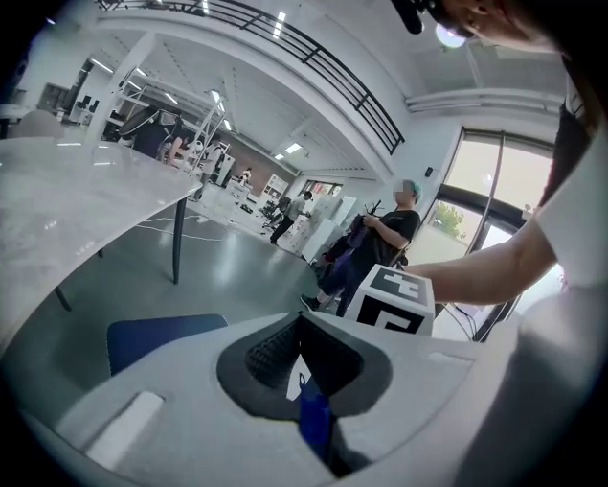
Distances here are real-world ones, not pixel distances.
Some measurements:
Let me check the distance from point (425,220) to point (386,146). Tell me briefly. The distance is about 187 cm.
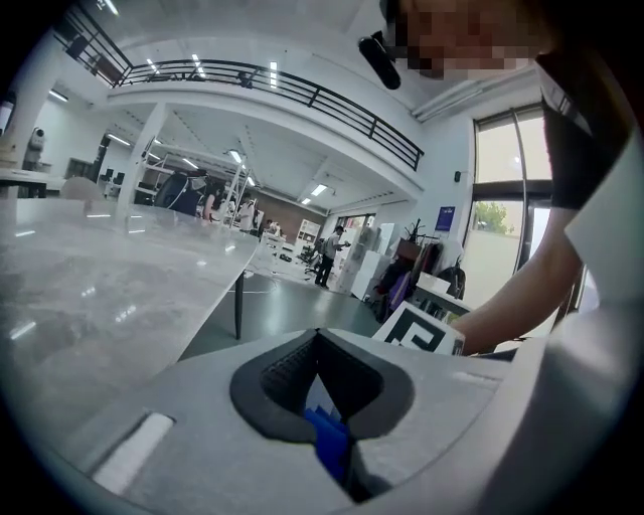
Let me check the distance from point (394,168) to point (284,318). Tell me briefly. The distance is about 310 cm.
